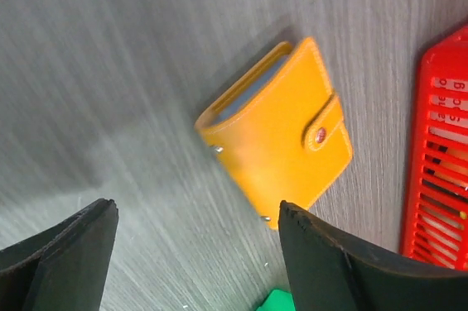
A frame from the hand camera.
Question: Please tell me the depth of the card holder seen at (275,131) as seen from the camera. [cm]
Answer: about 17.2 cm

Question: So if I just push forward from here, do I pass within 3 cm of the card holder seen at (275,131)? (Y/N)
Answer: N

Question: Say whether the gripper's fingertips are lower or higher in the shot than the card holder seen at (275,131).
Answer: lower

